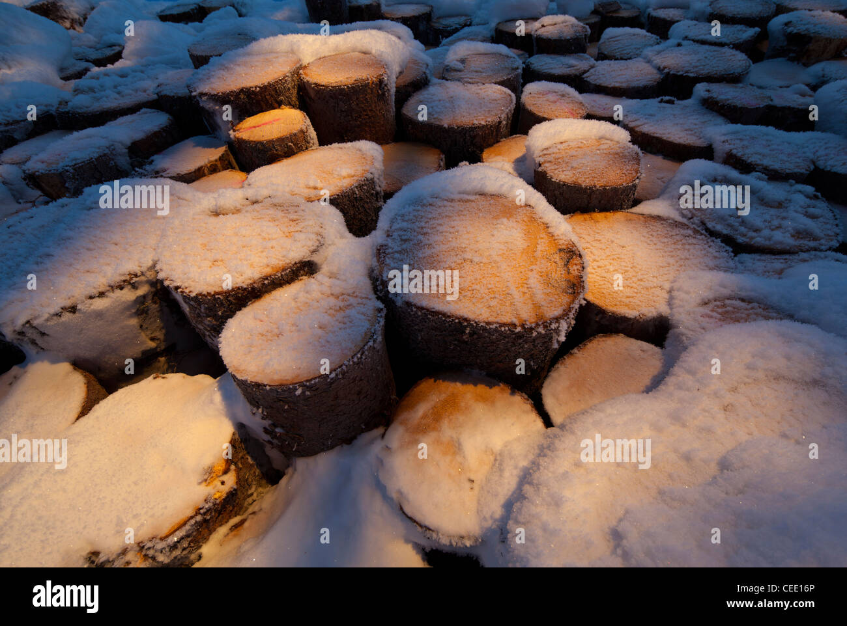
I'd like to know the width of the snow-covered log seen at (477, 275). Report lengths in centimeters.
28.9
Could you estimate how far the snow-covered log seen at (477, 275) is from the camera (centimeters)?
65.1
